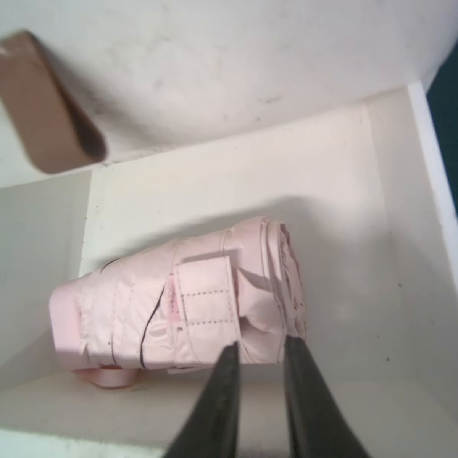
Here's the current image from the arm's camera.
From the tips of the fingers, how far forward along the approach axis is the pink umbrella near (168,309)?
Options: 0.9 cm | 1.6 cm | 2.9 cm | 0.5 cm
2.9 cm

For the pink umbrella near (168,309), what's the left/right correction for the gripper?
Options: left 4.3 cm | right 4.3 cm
left 4.3 cm

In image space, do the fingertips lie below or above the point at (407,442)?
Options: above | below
above

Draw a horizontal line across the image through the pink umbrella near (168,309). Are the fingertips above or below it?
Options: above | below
below

